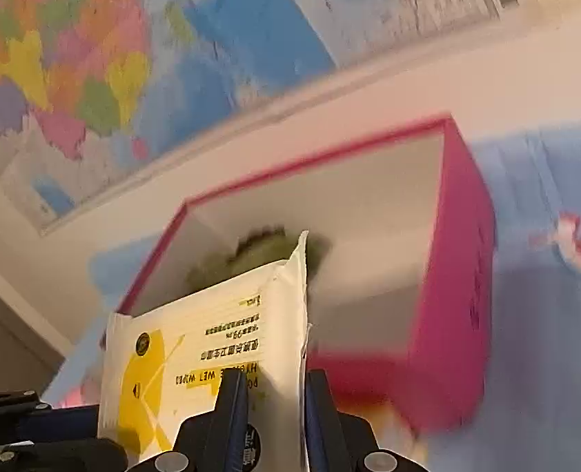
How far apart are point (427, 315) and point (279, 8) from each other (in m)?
0.257

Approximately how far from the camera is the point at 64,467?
12.8cm

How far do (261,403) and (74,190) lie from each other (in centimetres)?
62.2

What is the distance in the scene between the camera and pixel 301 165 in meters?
0.343

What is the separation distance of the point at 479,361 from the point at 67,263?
0.902 metres

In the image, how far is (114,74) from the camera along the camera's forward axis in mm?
415

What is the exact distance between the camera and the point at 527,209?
290 millimetres

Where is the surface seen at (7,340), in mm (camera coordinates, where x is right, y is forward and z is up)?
(-1037, 1275, -363)

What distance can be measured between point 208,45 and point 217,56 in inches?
0.52

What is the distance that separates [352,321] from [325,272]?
7.4cm

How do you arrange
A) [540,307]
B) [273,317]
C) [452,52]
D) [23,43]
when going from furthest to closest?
[23,43]
[452,52]
[540,307]
[273,317]

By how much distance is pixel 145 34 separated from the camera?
0.361 meters

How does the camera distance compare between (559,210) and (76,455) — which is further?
(559,210)

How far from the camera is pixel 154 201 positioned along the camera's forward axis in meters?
0.551

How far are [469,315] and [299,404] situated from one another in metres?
0.139

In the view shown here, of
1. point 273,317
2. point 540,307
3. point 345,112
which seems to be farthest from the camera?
point 345,112

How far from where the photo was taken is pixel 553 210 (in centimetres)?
28.0

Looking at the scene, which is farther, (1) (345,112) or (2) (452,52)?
(1) (345,112)

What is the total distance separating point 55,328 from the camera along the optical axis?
1.434 metres

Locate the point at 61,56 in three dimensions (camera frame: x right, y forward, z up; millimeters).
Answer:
(-269, 421, 221)

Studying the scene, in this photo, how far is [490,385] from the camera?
0.717 ft

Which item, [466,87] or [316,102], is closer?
[466,87]

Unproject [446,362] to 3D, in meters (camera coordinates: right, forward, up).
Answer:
(0.073, 0.183, -0.058)
